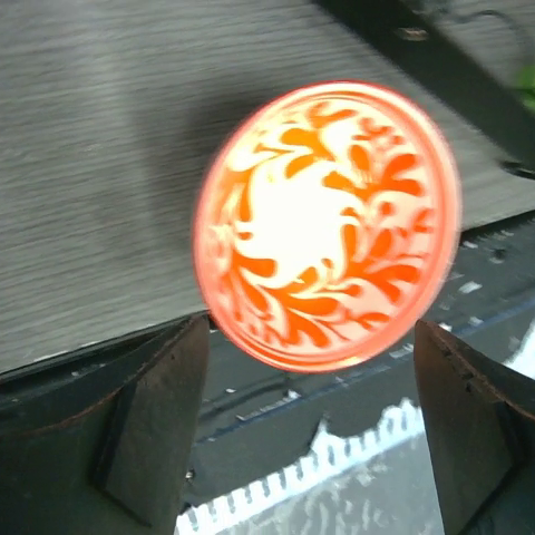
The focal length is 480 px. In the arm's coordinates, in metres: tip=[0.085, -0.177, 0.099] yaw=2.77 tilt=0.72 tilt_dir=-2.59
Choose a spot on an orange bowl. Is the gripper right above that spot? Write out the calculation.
Orange bowl: at (326, 225)
Spot straight below the gripper: (237, 268)
Error right in the picture ≈ 0.049 m
Error up in the picture ≈ 0.012 m
Picture right, in the arm's axes = (cos(yaw), sin(yaw)) = (cos(2.77), sin(2.77)) = (-0.932, 0.363)
Picture up, in the arm's axes = (-sin(yaw), cos(yaw)) = (-0.363, -0.932)
Move = error right × picture right + error up × picture up = 0.049 × (-0.932, 0.363) + 0.012 × (-0.363, -0.932) = (-0.050, 0.007) m
New position = tip + move = (0.085, -0.177) + (-0.050, 0.007) = (0.035, -0.170) m
Length of the move = √((-0.050)² + 0.007²) = 0.050 m
Lined up (within 0.02 m)? 0.050 ≥ 0.02, so no
